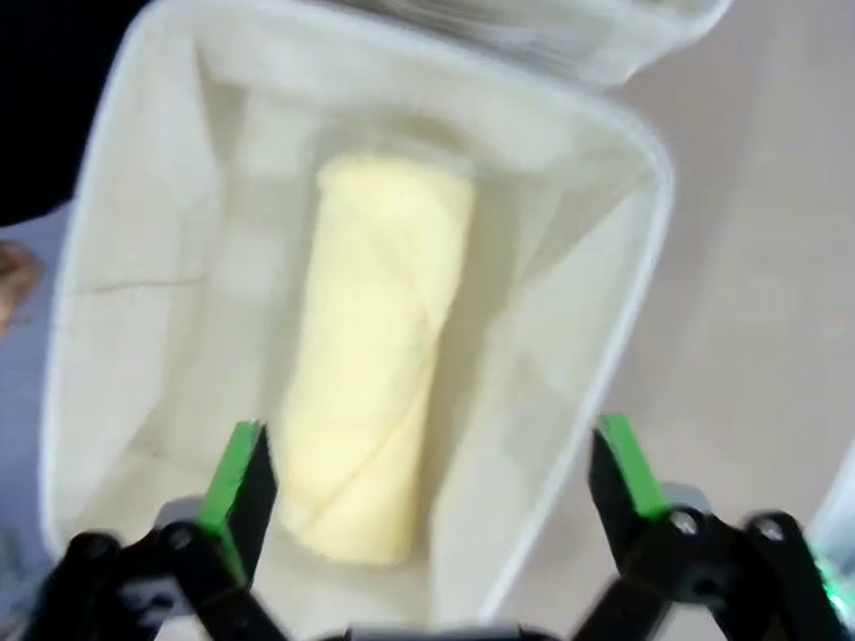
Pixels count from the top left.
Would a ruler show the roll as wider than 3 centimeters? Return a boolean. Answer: true
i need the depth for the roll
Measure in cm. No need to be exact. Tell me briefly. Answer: Looks like 27 centimeters.
